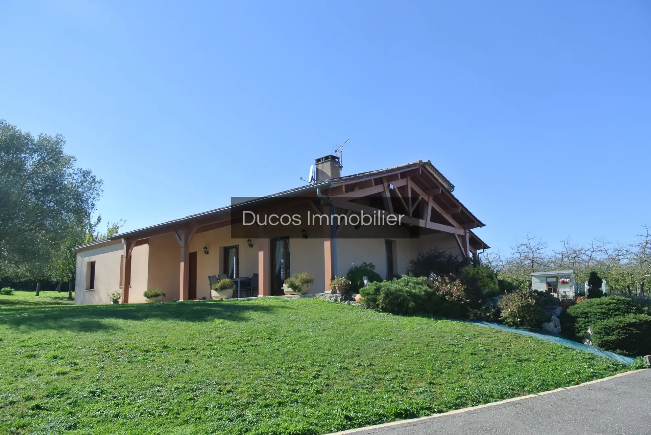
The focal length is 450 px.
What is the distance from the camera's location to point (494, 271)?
1881 centimetres

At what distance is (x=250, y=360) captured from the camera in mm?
6434

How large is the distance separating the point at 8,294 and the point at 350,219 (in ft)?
91.7

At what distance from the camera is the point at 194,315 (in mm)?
9461

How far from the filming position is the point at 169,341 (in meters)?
7.14

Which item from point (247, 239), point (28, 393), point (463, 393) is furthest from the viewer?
point (247, 239)

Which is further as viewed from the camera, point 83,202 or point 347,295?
point 83,202

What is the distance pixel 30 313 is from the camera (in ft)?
32.0

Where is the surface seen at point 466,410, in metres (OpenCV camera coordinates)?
(1.73, 2.37, 5.49)

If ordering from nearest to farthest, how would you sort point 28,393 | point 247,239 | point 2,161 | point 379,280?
point 28,393 < point 379,280 < point 247,239 < point 2,161

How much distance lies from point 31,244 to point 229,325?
1711 centimetres

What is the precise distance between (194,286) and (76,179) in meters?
9.22

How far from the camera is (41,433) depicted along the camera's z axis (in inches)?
165

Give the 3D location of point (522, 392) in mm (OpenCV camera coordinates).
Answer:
(2781, 2479, 6340)

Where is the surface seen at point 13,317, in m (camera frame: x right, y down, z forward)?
(-6.22, 1.99, 8.95)

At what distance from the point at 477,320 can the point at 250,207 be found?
716 cm

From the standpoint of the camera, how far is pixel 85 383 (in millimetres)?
5246

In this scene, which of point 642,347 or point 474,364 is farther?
point 642,347

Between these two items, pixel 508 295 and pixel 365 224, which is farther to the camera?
pixel 365 224

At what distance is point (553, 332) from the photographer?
10.5 metres

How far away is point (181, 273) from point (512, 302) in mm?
10435

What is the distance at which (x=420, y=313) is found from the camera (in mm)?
10938

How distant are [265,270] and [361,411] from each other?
8566 mm
